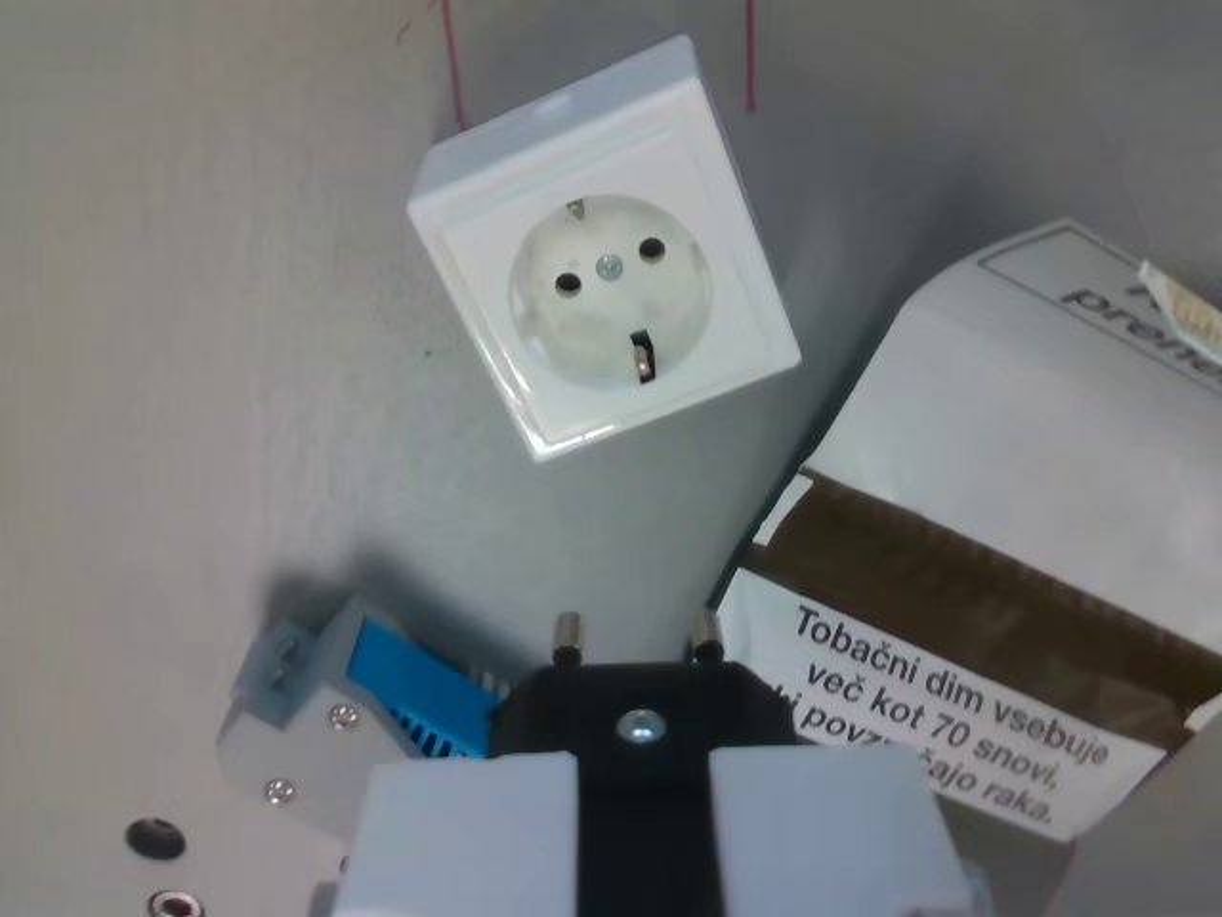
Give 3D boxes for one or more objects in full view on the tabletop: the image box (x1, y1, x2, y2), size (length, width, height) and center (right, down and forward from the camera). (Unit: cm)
1. white power socket: [409, 36, 800, 460]; [6.2, 5.9, 5.3]; [0.0, -4.6, 24.9] cm

